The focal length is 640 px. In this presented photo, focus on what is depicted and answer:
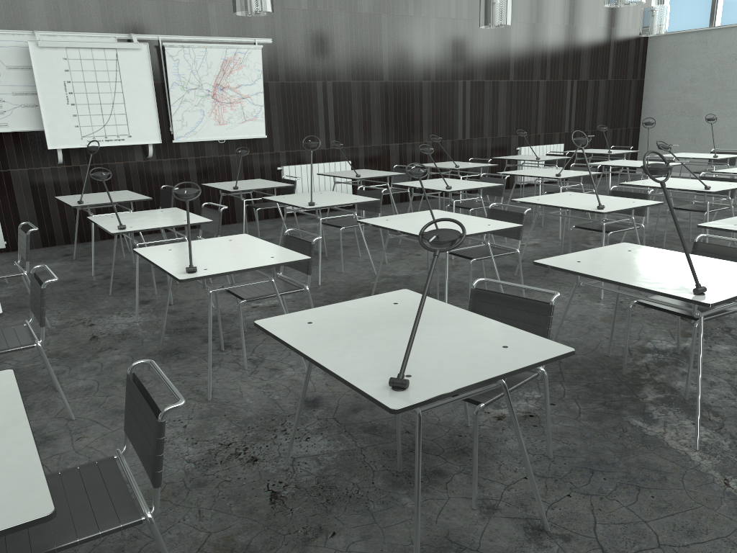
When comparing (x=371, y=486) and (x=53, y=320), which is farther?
(x=53, y=320)

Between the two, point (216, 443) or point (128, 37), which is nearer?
point (216, 443)

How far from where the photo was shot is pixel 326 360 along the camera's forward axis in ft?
6.42

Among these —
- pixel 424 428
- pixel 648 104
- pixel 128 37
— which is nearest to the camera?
pixel 424 428

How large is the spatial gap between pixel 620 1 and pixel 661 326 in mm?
3374

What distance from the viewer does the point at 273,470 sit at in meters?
2.59

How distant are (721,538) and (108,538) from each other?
6.81 ft

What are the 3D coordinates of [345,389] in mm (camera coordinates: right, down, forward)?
(-117, 583, 3302)

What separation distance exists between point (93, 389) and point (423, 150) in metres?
3.84

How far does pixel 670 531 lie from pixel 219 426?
190cm

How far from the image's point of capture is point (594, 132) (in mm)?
11741

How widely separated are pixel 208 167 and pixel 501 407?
591cm

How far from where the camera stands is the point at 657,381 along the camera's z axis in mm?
3267

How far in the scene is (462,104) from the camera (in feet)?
32.6

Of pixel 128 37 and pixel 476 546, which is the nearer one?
pixel 476 546

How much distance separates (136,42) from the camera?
7097 millimetres

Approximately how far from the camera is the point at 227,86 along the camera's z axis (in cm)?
776

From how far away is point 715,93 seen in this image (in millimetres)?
11113

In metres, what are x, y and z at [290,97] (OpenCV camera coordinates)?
(-1.02, -2.34, 8.37)

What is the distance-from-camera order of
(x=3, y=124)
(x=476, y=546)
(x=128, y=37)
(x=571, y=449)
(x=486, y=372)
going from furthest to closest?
(x=128, y=37) > (x=3, y=124) > (x=571, y=449) > (x=476, y=546) > (x=486, y=372)

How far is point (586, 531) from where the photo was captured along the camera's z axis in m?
2.17

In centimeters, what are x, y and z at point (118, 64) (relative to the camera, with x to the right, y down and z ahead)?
(-273, -231, 697)

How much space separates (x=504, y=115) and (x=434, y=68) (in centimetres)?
164
